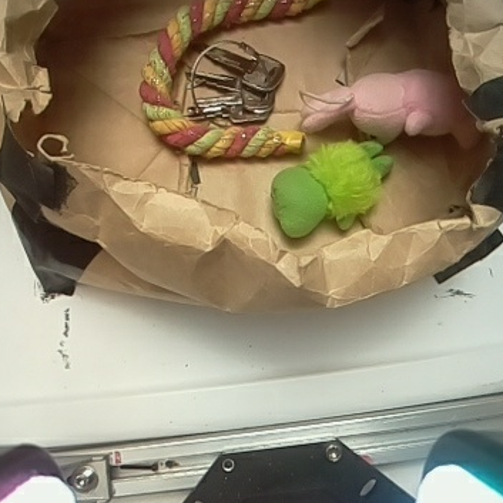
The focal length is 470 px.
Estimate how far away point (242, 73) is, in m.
0.289
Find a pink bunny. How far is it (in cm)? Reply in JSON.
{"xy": [402, 101], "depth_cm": 25.1}
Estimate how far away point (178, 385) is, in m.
0.302
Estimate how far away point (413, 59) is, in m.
0.282
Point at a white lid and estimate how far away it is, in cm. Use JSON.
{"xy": [267, 359], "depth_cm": 30.1}
